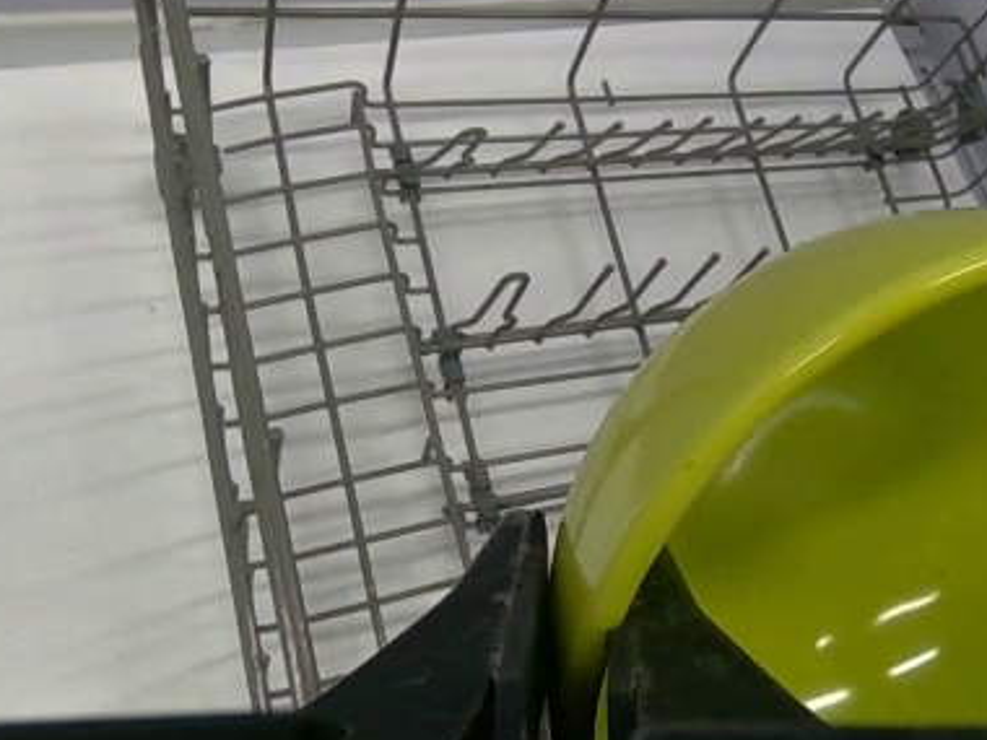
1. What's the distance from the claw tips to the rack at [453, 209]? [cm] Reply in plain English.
The distance from the fingertips to the rack is 45 cm.
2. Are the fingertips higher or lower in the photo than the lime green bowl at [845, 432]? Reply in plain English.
The fingertips are lower in the photo.
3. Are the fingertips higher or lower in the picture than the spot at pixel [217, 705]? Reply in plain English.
In the picture, the fingertips appear higher than the spot at pixel [217, 705].
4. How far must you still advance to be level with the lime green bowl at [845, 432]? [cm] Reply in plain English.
In the pointing direction, the distance still to close between the jaws and the lime green bowl is 2 cm.
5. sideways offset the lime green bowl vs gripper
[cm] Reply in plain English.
The lateral shift required before the jaws line up with the lime green bowl is 4 cm right.
